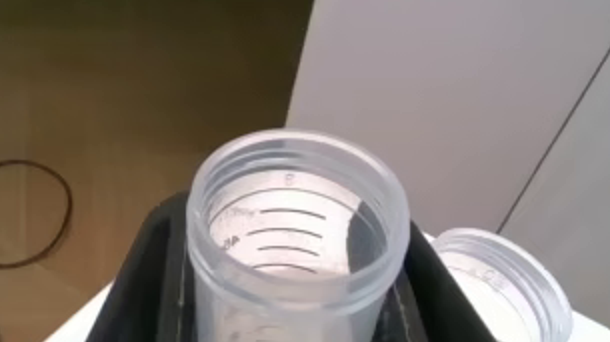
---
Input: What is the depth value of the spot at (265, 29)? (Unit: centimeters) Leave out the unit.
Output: 206
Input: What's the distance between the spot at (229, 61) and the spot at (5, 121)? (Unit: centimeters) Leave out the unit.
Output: 66
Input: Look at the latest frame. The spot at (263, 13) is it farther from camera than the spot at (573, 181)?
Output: Yep
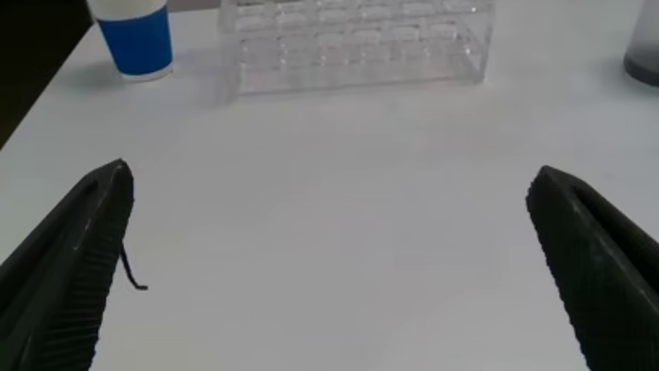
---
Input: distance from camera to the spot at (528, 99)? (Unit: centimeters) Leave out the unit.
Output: 47
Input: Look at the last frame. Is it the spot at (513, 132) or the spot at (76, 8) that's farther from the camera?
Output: spot at (76, 8)
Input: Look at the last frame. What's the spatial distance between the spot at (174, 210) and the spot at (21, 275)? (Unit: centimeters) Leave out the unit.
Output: 30
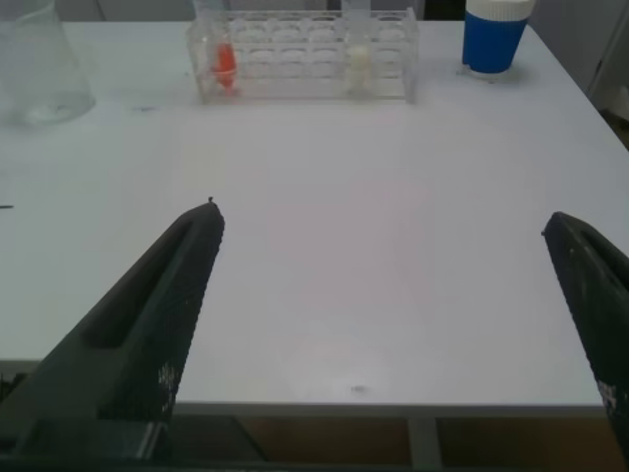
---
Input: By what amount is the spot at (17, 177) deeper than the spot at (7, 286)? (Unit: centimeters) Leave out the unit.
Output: 9
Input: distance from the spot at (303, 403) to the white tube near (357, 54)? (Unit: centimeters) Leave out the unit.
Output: 35
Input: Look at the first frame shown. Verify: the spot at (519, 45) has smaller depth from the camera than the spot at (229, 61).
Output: Yep
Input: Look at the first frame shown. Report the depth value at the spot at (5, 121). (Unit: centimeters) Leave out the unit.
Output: 151
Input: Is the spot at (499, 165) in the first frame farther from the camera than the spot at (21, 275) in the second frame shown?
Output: Yep
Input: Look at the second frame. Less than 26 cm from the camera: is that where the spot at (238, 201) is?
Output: Nope
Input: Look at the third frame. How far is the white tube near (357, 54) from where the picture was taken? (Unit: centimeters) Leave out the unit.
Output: 45
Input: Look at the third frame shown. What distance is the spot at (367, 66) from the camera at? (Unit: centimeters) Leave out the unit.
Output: 45
